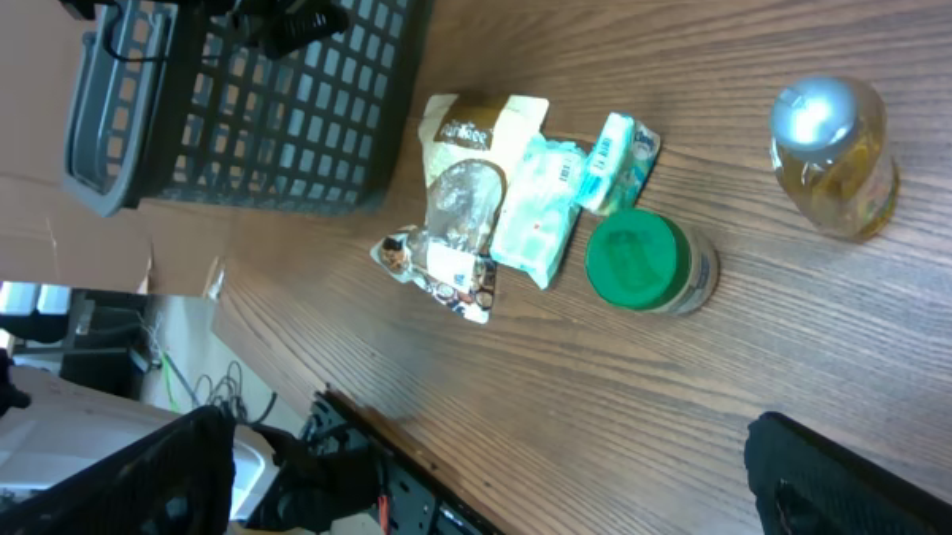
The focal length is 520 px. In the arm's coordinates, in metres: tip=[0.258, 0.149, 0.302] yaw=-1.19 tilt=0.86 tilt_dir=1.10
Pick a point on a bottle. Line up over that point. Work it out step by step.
Bottle: pixel (836, 175)
Where the gripper would land: (794, 367)
Offset right in the image ≈ 0.044 m
Offset up in the image ≈ 0.089 m
Image right, in the arm's axes = (cos(yaw), sin(yaw)) = (cos(-1.19), sin(-1.19)) = (0.372, -0.928)
Image up, in the arm's axes = (-sin(yaw), cos(yaw)) = (0.928, 0.372)
Move = offset right * image right + offset up * image up = 0.044 * (0.372, -0.928) + 0.089 * (0.928, 0.372) = (0.099, -0.008) m
Target = tip + move = (0.258, 0.149) + (0.099, -0.008) = (0.357, 0.141) m
Distance to move = sqrt(0.099^2 + (-0.008)^2) = 0.099 m
Lined up before moving (within 0.02 m)? 0.099 >= 0.02, so no
